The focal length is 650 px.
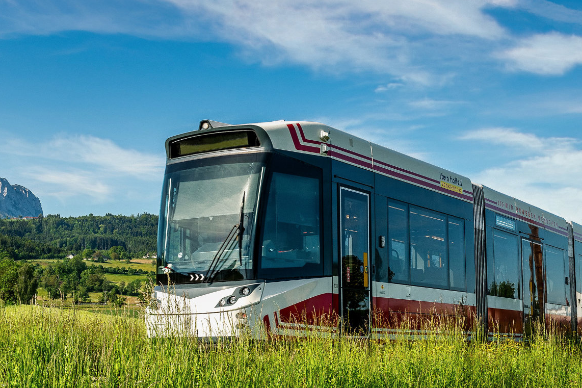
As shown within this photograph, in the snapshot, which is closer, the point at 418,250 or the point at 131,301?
the point at 131,301

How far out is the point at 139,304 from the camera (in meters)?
8.54

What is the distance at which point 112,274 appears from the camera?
13602mm

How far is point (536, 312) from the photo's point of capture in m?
16.1

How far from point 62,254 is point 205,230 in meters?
71.6

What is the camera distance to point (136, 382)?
5624mm

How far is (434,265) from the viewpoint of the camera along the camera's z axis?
12289mm

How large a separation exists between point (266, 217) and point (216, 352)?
250 cm

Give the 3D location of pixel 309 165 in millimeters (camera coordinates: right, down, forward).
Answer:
(279, -413, 9905)

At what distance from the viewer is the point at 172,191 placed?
34.1ft

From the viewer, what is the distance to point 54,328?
26.9ft

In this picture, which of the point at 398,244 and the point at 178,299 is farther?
the point at 398,244

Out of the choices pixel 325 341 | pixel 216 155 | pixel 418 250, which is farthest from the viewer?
pixel 418 250

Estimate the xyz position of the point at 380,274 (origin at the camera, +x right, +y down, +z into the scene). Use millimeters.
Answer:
(1498, 1357, 10729)

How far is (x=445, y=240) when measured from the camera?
1278 centimetres

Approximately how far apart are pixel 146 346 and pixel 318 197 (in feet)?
12.6

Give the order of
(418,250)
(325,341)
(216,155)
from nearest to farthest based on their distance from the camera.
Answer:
1. (325,341)
2. (216,155)
3. (418,250)

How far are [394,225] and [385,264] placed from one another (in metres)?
0.82

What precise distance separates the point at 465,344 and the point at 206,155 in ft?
16.4

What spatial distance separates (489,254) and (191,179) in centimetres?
742

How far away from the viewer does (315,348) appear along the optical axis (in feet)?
24.6

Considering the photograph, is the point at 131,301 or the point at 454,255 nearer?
the point at 131,301

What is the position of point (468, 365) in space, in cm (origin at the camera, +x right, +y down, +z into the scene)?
(238, 231, 850)
